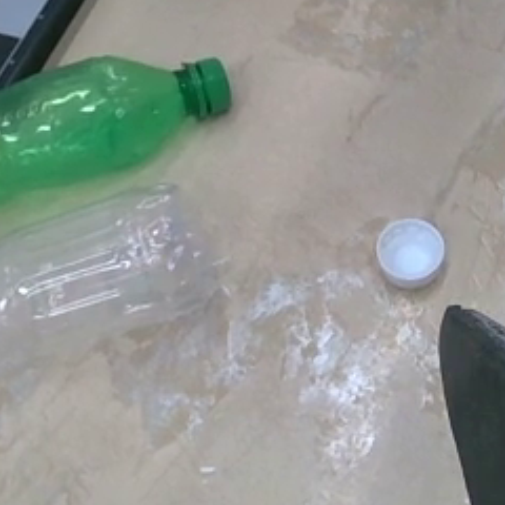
Determine whether the small white cap located at (409, 249) is wider than 2 cm. Reply YES or NO. Answer: YES.
What's the camera depth reading for the small white cap located at (409, 249)? A rough figure will do. Use a full sentence. Answer: The small white cap located at (409, 249) appears at a camera distance of 39 cm.
What depth would a depth sensor at the camera report for the green bottle? A rough figure will do. Use a full sentence. Answer: Relative to the camera, the green bottle sits at a depth of 42 cm.
